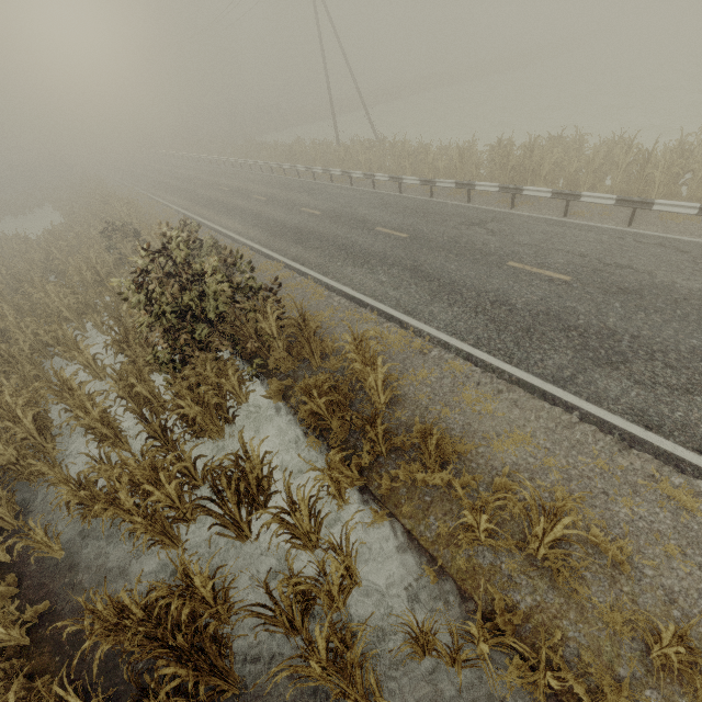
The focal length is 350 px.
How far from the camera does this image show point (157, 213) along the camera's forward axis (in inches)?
975

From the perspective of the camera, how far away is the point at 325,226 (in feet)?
51.1

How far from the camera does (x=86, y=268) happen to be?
14.5 m

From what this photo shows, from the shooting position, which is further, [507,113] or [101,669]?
[507,113]

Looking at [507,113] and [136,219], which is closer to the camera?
[136,219]

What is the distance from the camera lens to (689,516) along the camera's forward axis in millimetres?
4922

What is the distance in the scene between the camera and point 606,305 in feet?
26.6

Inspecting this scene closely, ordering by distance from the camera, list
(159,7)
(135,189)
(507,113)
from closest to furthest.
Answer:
1. (507,113)
2. (135,189)
3. (159,7)

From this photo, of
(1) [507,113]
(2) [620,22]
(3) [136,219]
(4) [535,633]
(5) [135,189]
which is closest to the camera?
(4) [535,633]

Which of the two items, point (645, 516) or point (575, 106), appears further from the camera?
point (575, 106)

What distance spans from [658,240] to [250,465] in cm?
1217

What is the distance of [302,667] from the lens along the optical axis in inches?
150

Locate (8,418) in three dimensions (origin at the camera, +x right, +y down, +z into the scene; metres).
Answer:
(-7.48, 1.47, 7.66)

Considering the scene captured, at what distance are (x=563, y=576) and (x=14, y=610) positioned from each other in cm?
847

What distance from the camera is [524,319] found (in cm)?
835

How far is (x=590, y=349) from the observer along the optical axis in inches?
286

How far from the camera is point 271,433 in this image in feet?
26.6

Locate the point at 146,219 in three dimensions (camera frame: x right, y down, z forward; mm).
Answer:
(-13814, -8852, 23703)
